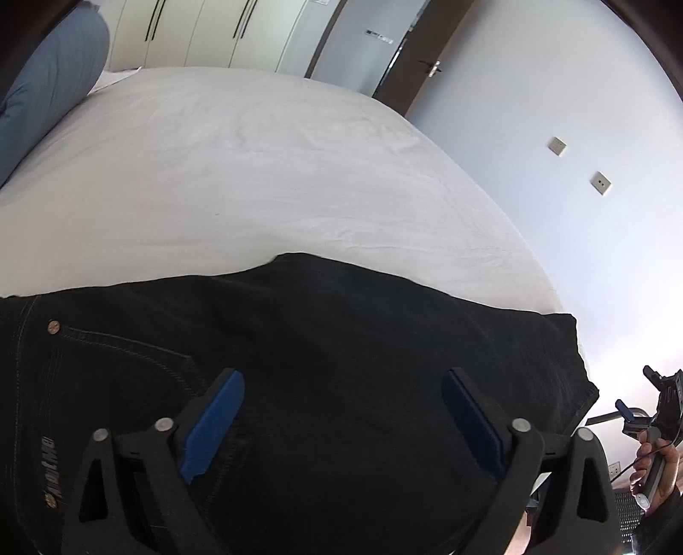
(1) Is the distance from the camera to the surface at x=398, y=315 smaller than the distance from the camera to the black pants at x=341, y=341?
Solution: No.
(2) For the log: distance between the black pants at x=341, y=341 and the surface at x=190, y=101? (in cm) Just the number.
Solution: 63.3
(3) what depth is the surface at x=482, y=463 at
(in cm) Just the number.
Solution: 6.5
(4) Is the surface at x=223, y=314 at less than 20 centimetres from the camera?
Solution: Yes.
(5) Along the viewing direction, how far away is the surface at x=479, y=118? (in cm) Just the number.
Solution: 127.0
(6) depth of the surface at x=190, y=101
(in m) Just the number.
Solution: 0.406
